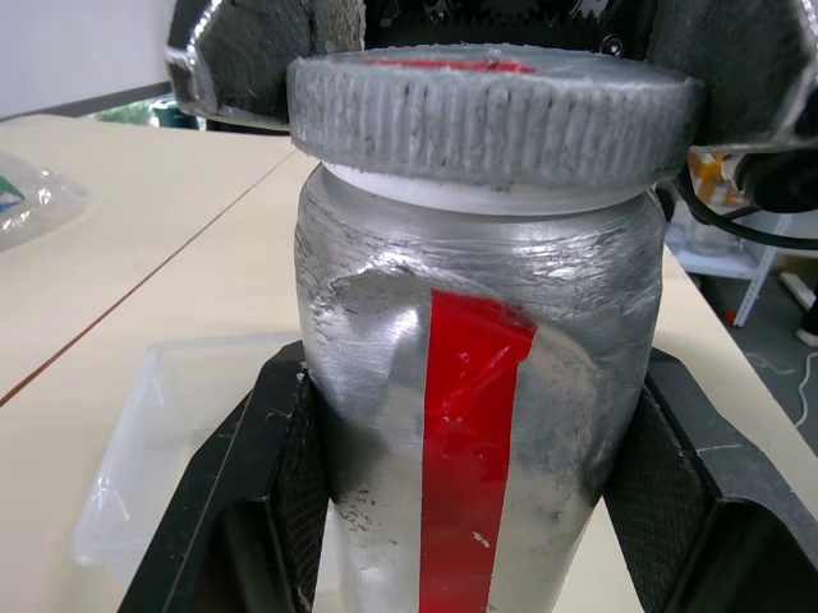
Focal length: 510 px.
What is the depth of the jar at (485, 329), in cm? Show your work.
Actual size ~ 4.6 cm
Edges: (302, 329), (653, 329)
Apparent size = 653 - 302 = 351 px
Depth = focal length * actual size / apparent size = 510 * 4.6 / 351 = 6.7 cm
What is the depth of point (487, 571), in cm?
7.6
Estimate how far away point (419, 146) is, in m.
0.05
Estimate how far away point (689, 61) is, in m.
0.07
